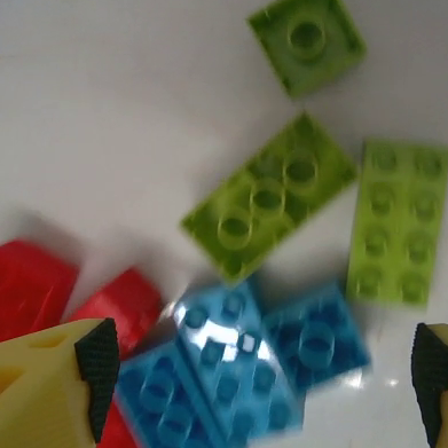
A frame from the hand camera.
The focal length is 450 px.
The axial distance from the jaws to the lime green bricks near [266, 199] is 76 mm.
